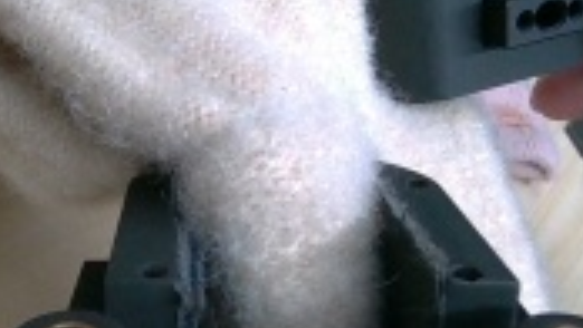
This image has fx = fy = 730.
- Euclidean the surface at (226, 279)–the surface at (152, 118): 2.1 cm.
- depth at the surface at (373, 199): 9.0 cm.
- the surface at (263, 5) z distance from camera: 9.4 cm.
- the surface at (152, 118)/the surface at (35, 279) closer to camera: The surface at (152, 118).
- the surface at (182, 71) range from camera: 8.6 cm.
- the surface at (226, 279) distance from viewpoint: 8.4 cm.
